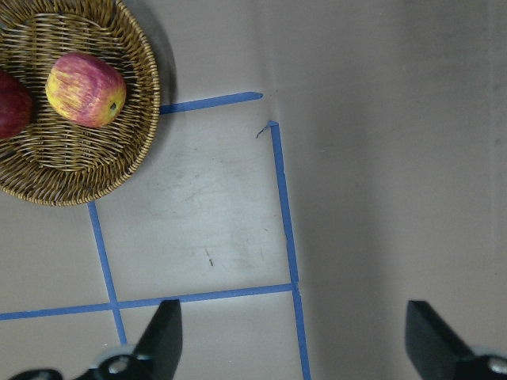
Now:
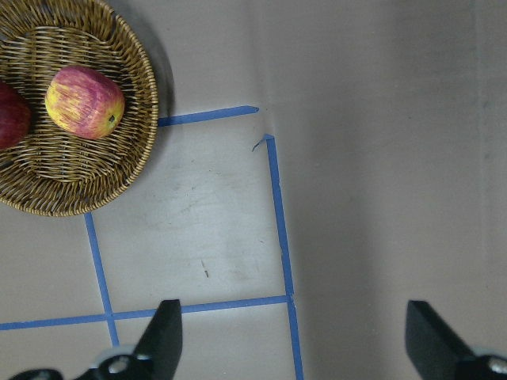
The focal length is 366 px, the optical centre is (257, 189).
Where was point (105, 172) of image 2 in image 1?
[108, 161]
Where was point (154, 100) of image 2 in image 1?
[155, 87]
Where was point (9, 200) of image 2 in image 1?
[12, 190]
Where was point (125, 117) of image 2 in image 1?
[127, 105]
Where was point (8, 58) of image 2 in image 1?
[8, 46]
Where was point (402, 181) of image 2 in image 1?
[409, 168]
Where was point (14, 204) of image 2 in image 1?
[17, 194]
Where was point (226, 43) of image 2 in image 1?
[228, 27]
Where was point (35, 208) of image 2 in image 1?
[38, 198]
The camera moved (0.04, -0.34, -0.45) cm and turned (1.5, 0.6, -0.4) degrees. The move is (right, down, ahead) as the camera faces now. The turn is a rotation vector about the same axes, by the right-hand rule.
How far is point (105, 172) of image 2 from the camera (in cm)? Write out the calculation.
Same point in image 1: (108, 161)
Lens distortion: small
Without the rotation = (108, 161) rotated by (-1.5, -0.6, 0.4) degrees = (104, 169)
Disparity in y = 169 - 172 = -3 px, too small to triangulate
Depth by eye ≈ 43.9 cm
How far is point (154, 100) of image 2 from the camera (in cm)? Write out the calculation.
Same point in image 1: (155, 87)
Lens distortion: small
Without the rotation = (155, 87) rotated by (-1.5, -0.6, 0.4) degrees = (152, 96)
Disparity in y = 96 - 100 = -4 px, too small to triangulate
Depth by eye ≈ 39.1 cm
